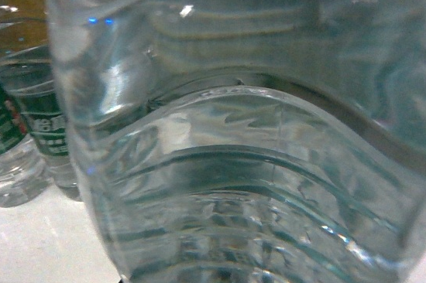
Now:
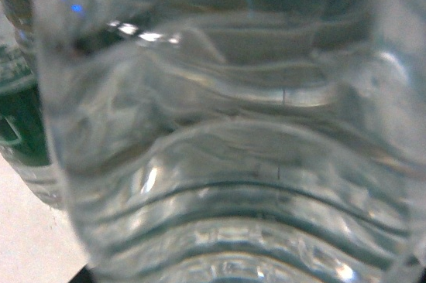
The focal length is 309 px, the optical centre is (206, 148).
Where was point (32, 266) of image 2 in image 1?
out of view
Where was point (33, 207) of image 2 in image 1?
out of view
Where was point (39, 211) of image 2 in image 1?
out of view
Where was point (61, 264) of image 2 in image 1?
[2, 241]
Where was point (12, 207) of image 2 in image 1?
out of view
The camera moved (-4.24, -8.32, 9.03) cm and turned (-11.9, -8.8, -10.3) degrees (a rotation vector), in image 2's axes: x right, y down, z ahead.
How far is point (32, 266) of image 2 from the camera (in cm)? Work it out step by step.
In image 1: out of view, so can't triangulate
Estimated depth ≈ 20.2 cm
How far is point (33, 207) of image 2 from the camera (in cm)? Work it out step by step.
In image 1: out of view, so can't triangulate
Estimated depth ≈ 22.8 cm
